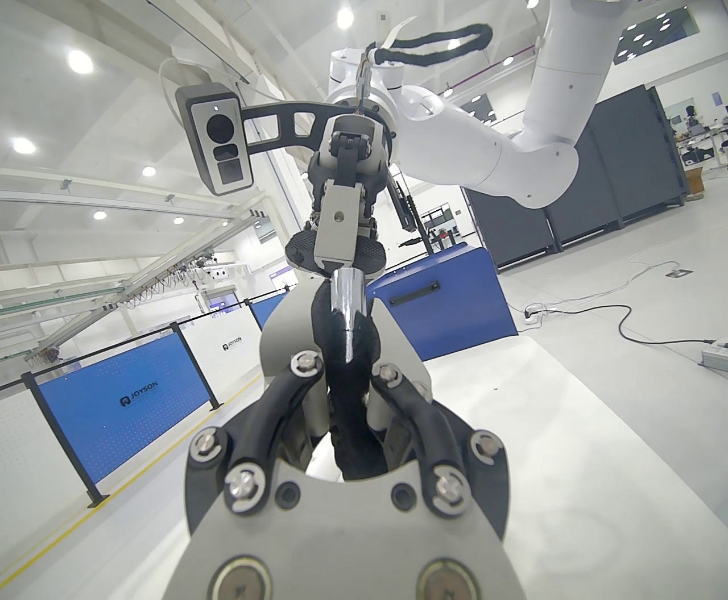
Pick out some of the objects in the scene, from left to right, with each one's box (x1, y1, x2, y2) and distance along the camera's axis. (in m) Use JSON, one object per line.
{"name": "blue barrier panel", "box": [40, 335, 209, 482], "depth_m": 2.349}
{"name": "white barrier panel", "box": [183, 307, 260, 402], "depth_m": 3.869}
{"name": "blue barrier panel", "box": [251, 292, 287, 327], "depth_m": 4.856}
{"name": "blue box", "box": [367, 243, 518, 361], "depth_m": 0.692}
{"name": "dark gray cabinet", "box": [465, 86, 688, 267], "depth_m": 2.942}

